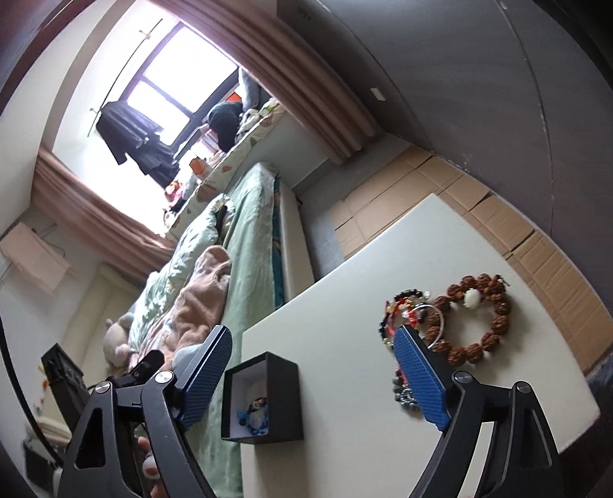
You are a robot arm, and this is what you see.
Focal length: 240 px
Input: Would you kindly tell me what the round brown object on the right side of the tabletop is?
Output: It is a loop of rough brown beads with one pale bead, like a bracelet.
Input: From where this photo was taken, how far away is the spot at (356, 192)? Answer in centimetres.
Output: about 132.7 centimeters
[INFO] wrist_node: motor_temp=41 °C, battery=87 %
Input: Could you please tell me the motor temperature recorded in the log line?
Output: The log line records a motor temperature of 41 °C.
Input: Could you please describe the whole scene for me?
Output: The tilted view shows a bedroom with a bed, pinkish curtains and a bright window where dark clothing hangs. In front of the bed is a white tabletop with beaded jewellery and an open dark box, and flattened cardboard lies on the floor beyond it. The black arms and blue pads of a gripper are in the foreground.
Input: What distance separates the box @ (285, 390) from the camera? Answer in centimetres.
Output: about 26.0 centimeters
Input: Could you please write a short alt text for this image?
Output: A gripper with blue pads reaches over a white table holding beaded jewellery and a small dark box, with a bed behind it.
Input: between the table @ (347, 347) and the spot at (373, 408) which is further from camera
Output: the table @ (347, 347)
